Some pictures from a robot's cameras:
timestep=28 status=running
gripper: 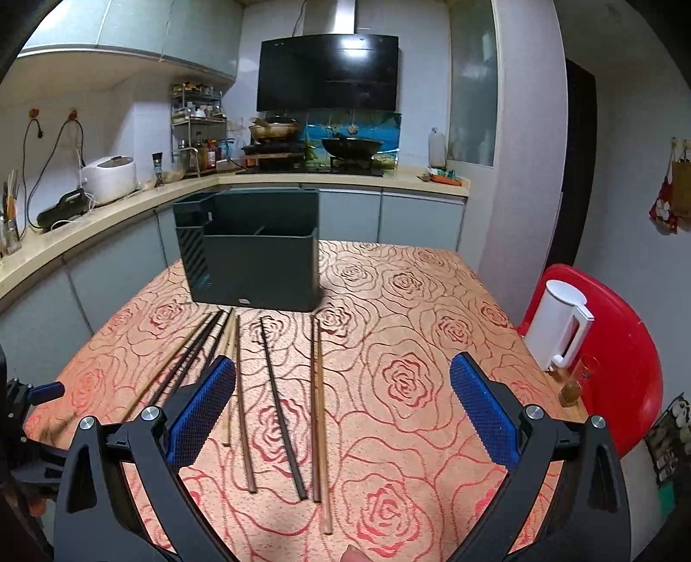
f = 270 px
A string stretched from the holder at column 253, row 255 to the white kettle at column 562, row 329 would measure 706 mm.
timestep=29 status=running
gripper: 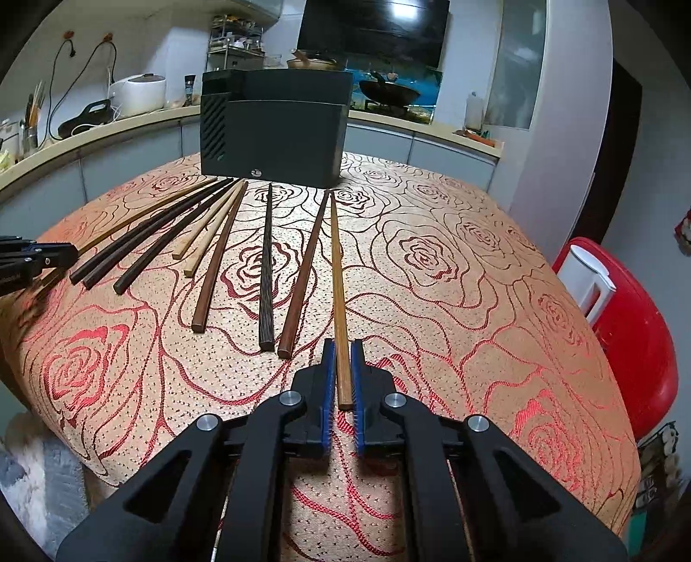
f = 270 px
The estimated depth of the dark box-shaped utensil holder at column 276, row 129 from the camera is 289 mm.
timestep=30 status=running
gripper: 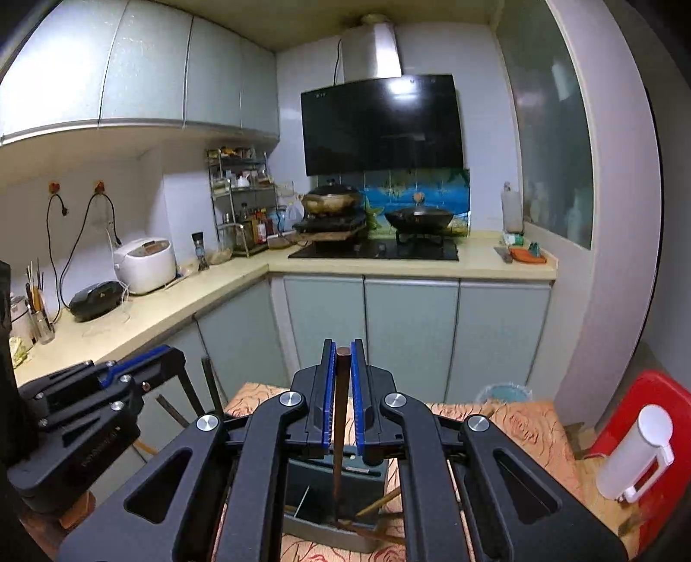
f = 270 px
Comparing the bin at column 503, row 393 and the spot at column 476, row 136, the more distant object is the spot at column 476, row 136.
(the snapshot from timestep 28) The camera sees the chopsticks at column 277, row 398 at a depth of 240 mm.
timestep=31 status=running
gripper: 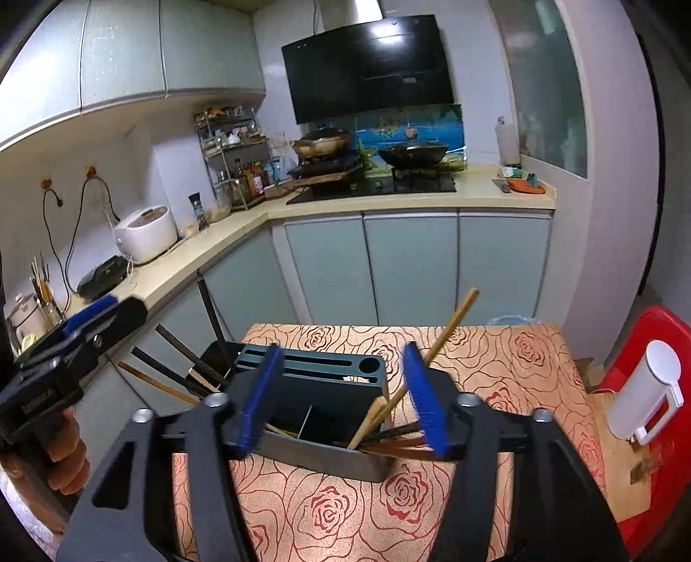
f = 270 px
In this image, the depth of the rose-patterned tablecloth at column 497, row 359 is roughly 376 mm.
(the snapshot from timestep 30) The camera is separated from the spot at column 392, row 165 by 1238 mm.
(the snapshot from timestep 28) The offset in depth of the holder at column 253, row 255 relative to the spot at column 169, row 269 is -145 mm.
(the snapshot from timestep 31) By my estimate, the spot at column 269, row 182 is 1403 mm from the camera.
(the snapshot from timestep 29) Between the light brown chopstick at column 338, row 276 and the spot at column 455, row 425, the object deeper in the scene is the light brown chopstick at column 338, row 276.
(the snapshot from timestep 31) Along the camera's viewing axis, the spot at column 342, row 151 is 1133 mm out.
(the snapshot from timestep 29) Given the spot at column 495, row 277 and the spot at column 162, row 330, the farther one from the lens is the spot at column 495, row 277.
